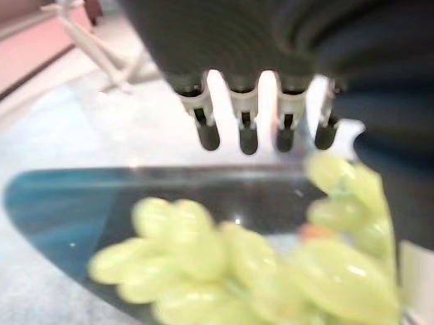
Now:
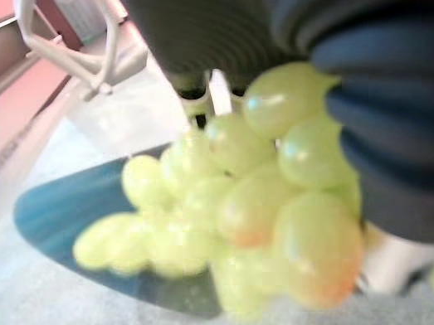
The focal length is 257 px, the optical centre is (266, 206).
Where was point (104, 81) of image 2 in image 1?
[125, 80]
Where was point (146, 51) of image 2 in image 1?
hidden
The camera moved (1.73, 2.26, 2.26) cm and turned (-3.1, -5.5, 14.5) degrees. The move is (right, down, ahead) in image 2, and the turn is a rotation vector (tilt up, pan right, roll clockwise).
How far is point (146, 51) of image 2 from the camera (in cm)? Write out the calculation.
In image 1: hidden, so can't triangulate
Estimated depth ≈ 36.6 cm
